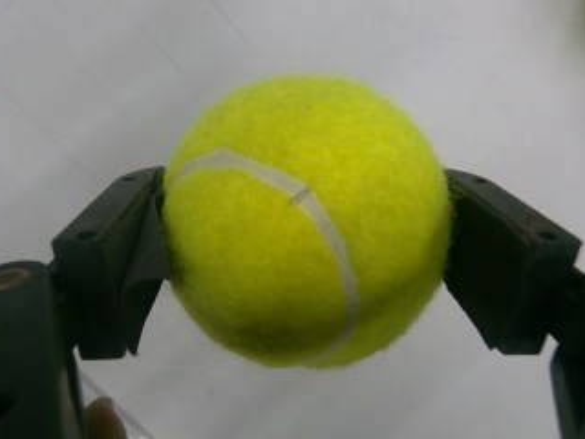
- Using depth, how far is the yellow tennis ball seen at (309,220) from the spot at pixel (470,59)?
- around 17.2 centimetres
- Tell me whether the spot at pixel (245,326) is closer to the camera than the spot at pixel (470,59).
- yes
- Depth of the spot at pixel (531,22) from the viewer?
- around 19.4 centimetres
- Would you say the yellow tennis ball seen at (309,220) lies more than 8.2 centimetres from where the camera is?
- no
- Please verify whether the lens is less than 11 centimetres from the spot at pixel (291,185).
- yes
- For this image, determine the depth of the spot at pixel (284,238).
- around 6.1 centimetres
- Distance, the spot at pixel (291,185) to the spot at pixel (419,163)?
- around 2.4 centimetres
